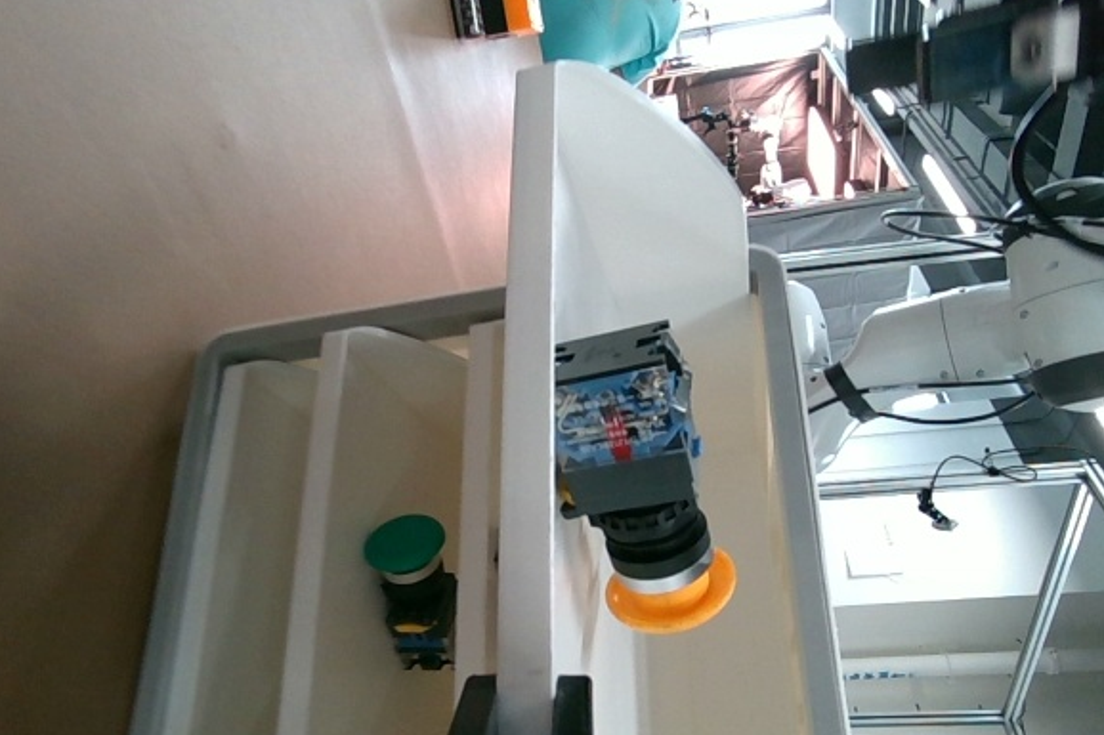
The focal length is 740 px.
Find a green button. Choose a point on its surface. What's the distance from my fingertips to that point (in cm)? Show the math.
Where the fingertips would meet: at (528, 719), depth ≈ 16.4 cm
Green button: at (409, 541), depth ≈ 34.6 cm
Ahead = object depth - fingertip depth = 34.6 - 16.4 = 18.2 cm
Right of the fingertips ≈ -6.7 cm
Down from the fingertips ≈ -1.5 cm
Distance = √(ahead² + right² + down²) = √(18.2² + (-6.7)² + (-1.5)²) = 19.5 cm
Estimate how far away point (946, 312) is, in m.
0.725
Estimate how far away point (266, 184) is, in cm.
43.9
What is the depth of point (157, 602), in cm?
32.2
